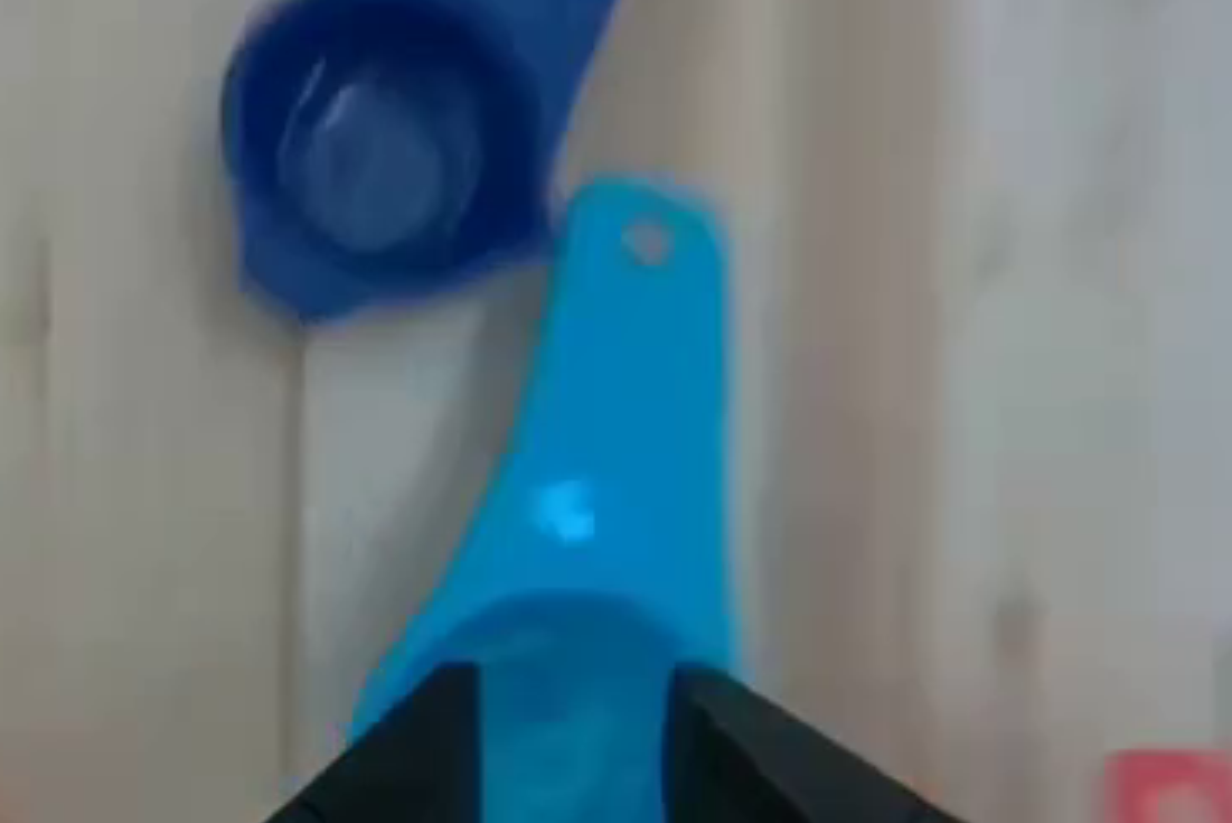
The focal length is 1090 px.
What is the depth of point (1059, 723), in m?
0.216
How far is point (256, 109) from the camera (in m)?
0.166
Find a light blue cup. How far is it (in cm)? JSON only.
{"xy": [605, 525], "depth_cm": 17.7}
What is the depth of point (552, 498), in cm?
17.6
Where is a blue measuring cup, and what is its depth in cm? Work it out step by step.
Pixel: (404, 72)
Edges: (223, 119), (569, 119)
Apparent size = 569 − 223 = 346 px
Physical size ≈ 5.5 cm
Depth = focal length × physical size / apparent size = 1090 × 5.5 / 346 = 17.3 cm
